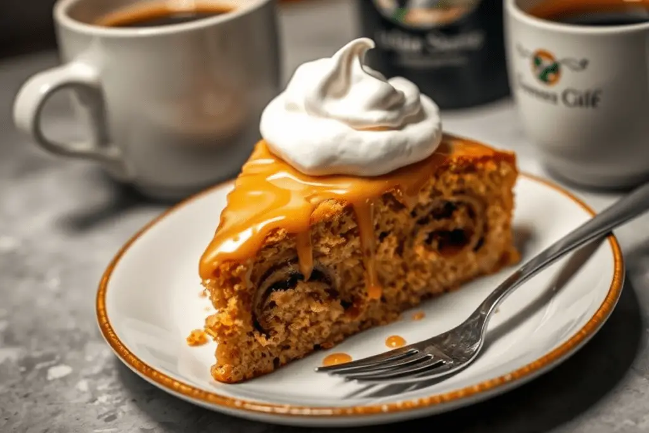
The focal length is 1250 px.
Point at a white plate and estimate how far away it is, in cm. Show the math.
Position in the image: (311, 397)
Endpoints: (104, 331), (611, 312)
Apparent size = √((611 - 104)² + (331 - 312)²) = 507 px
Actual size ≈ 19.2 cm
Depth = focal length × actual size / apparent size = 1250 × 19.2 / 507 = 47.3 cm
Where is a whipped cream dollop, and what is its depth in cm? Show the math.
Position in the image: (350, 118)
Endpoints: (262, 114), (440, 123)
Apparent size = √((440 - 262)² + (123 - 114)²) = 178 px
Actual size ≈ 6.9 cm
Depth = focal length × actual size / apparent size = 1250 × 6.9 / 178 = 48.5 cm
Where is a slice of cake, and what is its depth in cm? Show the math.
Position in the image: (348, 221)
Endpoints: (208, 333), (452, 135)
Apparent size = √((452 - 208)² + (333 - 135)²) = 314 px
Actual size ≈ 12.1 cm
Depth = focal length × actual size / apparent size = 1250 × 12.1 / 314 = 48.2 cm
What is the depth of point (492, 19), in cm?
64.0
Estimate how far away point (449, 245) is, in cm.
51.6
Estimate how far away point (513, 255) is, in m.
0.519
